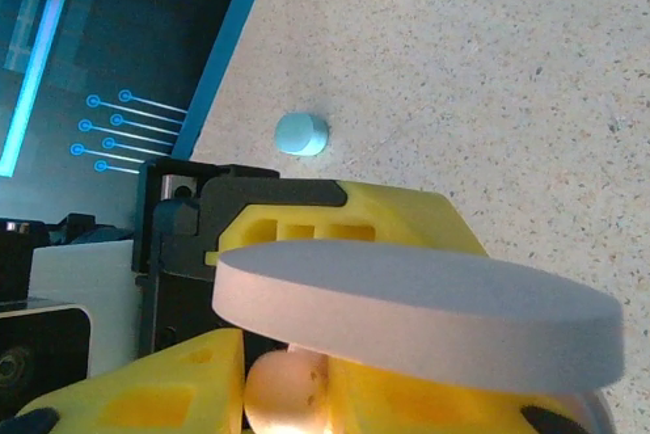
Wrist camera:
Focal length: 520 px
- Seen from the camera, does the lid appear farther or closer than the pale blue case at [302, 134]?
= closer
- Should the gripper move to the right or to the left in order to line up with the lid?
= right
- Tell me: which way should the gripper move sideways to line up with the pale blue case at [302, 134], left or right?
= right
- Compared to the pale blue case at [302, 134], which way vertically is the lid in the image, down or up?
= down
